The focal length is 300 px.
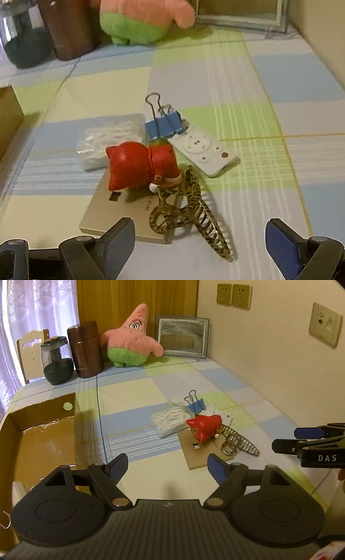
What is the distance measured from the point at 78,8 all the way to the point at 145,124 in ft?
1.280

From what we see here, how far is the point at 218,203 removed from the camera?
11.24 inches

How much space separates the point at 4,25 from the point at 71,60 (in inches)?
8.01

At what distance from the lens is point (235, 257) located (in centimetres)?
23.8

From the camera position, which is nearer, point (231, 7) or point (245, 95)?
point (245, 95)

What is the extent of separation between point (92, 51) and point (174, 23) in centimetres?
19.3

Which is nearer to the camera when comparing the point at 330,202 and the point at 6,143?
the point at 330,202

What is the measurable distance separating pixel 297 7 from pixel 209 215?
0.507m

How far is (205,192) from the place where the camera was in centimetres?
29.8

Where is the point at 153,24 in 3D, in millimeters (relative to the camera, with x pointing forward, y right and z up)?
(569, -39, 224)

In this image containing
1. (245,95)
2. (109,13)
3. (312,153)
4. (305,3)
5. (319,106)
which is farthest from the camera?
(109,13)

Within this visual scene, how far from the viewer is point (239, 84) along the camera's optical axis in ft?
1.453

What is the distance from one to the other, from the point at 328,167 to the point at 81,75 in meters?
0.459

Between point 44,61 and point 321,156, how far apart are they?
24.68 inches

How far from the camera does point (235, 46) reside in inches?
21.42

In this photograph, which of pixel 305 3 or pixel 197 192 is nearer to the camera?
pixel 197 192

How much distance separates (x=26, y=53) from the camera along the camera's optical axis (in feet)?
2.083

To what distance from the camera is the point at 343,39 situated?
0.378m

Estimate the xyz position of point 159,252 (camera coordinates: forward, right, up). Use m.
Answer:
(0.255, -0.012, -0.097)

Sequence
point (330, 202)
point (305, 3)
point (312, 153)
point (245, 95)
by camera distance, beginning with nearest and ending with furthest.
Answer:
point (330, 202) < point (312, 153) < point (245, 95) < point (305, 3)

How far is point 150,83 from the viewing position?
489 mm

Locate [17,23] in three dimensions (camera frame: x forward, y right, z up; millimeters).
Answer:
(614, -364, 269)

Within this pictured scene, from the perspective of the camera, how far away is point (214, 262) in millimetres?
238
